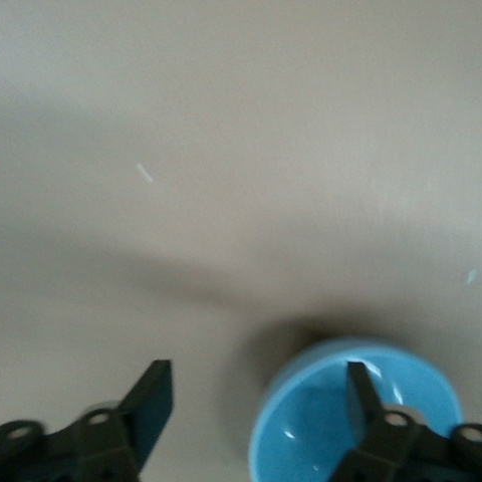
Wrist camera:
1. What is the forward (approach-axis) distance from the jaw tips to the blue bowl near (310, 422)?
A. 0.052 m
B. 0.096 m
C. 0.015 m
D. 0.028 m
B. 0.096 m
2. Tell me whether the blue bowl near (310, 422) sits left of the fingers.
A. No
B. Yes
A. No
3. How far above or below the gripper's pointing line does the blue bowl near (310, 422) sit in the in-hand camera?
A. up: 0.068 m
B. down: 0.068 m
B. down: 0.068 m
